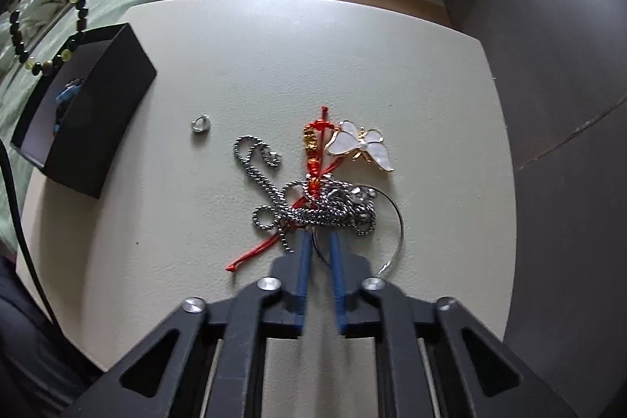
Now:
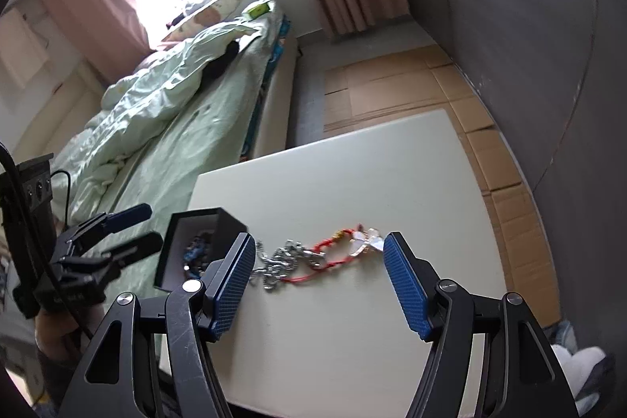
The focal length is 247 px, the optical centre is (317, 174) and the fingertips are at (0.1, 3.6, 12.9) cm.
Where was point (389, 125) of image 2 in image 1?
[409, 18]
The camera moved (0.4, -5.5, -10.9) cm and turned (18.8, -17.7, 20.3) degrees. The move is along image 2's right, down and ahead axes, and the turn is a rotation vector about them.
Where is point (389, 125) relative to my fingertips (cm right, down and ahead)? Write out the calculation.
Match in image 1: (409, 18)
Lens distortion: too large to triangulate
Depth: about 31.9 cm
Right of the camera: about 9.7 cm
Down from the camera: about -6.7 cm
Offset = (right, down, depth) - fingertips = (9.7, -6.7, 31.9) - (0.1, 3.6, 12.9) = (9.6, -10.3, 19.0) cm
If I closed now, would that point be between the fingertips? no
